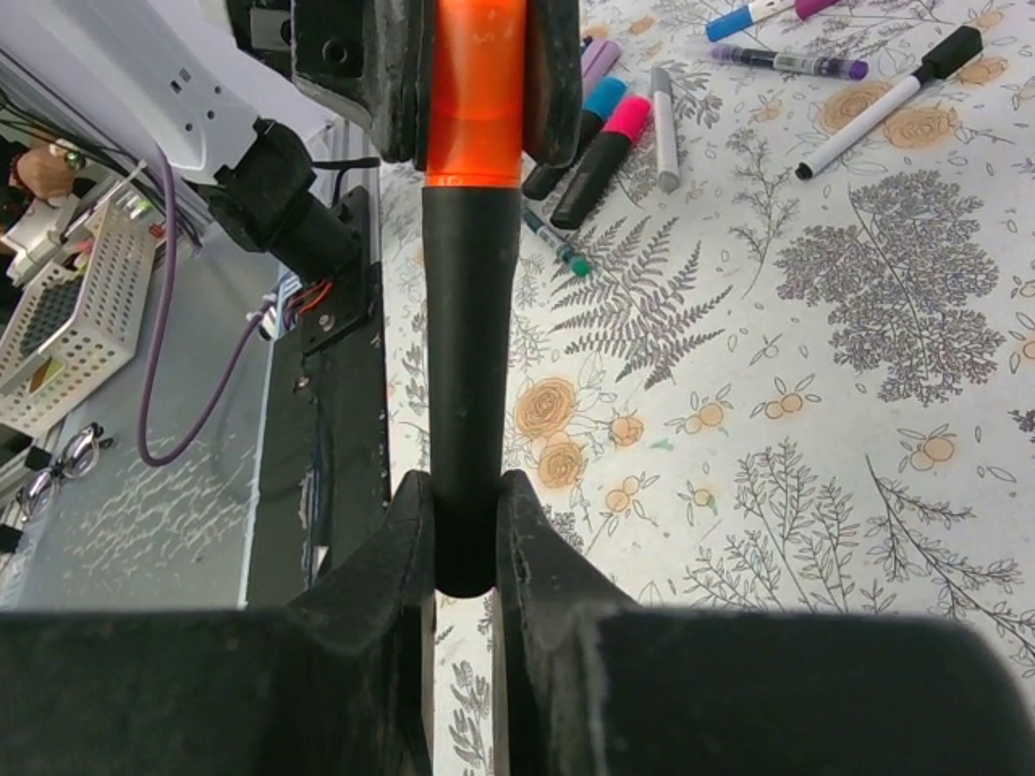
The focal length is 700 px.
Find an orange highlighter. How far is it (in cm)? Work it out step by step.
Location: (471, 194)
Edge pixels: (427, 296), (510, 298)
Size in pixels = √((510 - 427)² + (298 - 296)²) = 83 px
Physical size ≈ 1.4 cm
Distance = focal length × physical size / size in pixels = 700 × 1.4 / 83 = 11.8 cm
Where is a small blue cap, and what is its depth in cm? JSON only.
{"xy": [608, 89], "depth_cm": 50.9}
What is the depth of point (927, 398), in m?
0.282
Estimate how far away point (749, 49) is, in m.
0.462
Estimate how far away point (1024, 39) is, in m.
0.342
